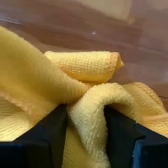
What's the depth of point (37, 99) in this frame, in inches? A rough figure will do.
I'd estimate 4 in.
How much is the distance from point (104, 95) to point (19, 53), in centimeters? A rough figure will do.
Approximately 6 cm.
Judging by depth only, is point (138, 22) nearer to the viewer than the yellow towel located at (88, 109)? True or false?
False.
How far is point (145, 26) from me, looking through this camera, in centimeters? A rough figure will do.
13 cm or so.
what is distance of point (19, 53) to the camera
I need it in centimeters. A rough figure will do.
Point (19, 53) sits about 9 cm away.
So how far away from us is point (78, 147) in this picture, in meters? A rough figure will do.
Close to 0.09 m.
